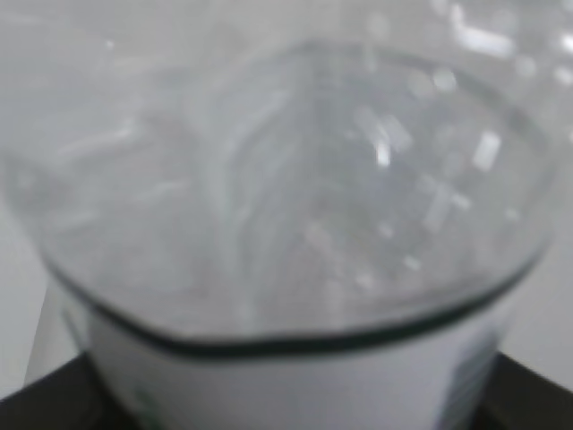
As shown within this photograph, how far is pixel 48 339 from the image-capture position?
38.1 centimetres

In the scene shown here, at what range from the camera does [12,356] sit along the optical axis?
0.338 meters

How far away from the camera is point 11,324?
1.109 ft

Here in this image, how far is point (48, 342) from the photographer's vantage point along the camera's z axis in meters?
0.381

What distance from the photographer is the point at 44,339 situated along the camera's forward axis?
37.5 cm

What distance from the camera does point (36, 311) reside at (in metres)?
0.364

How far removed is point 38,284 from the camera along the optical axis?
0.366m
